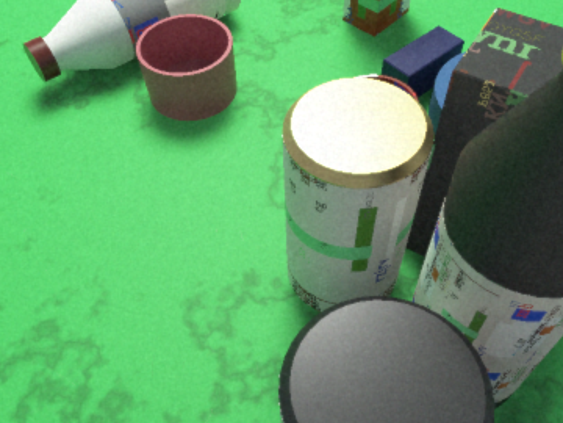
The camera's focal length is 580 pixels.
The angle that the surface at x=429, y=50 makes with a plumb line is 89°.
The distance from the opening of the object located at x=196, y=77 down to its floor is 38mm.
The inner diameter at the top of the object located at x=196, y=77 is 63mm.
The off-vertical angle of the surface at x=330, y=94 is 90°.
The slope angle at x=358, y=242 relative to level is 90°.
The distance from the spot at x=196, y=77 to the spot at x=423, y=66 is 159mm.
